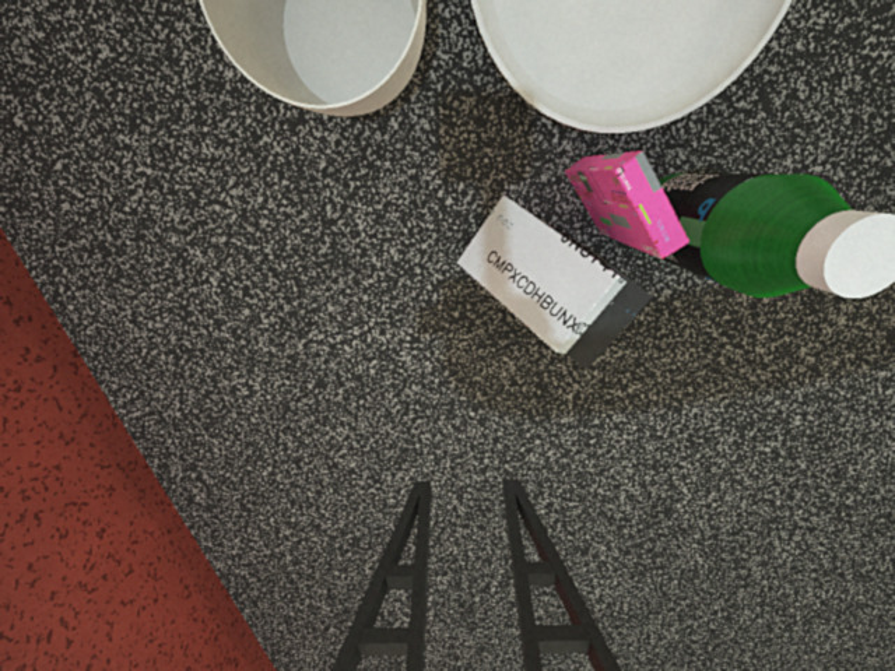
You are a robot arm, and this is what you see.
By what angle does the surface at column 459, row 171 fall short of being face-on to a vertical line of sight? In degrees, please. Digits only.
0

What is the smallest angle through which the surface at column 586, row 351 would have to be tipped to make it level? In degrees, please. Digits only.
0

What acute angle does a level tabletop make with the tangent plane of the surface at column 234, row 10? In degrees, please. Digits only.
87

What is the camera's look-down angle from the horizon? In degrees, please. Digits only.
68

